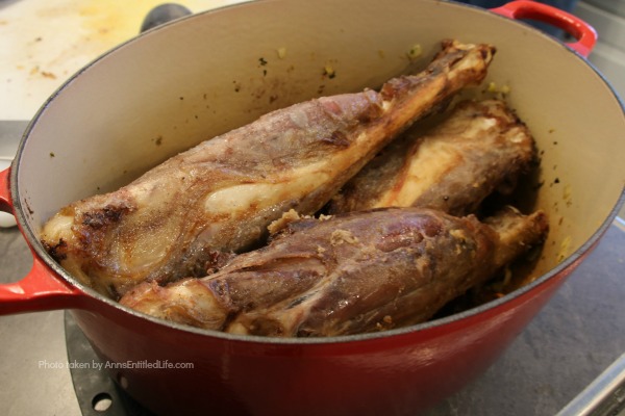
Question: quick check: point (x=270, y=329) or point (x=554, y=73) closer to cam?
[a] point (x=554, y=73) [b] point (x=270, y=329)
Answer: [b]

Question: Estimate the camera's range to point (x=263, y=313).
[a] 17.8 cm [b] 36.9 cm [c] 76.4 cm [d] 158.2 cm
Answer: [b]

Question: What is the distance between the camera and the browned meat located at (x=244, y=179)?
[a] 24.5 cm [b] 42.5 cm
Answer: [b]

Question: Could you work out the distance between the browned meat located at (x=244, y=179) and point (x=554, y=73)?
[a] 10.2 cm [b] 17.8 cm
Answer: [b]

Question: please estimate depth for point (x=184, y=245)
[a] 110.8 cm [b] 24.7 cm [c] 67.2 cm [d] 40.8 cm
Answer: [d]

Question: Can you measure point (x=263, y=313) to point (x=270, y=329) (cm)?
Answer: 0.8 cm

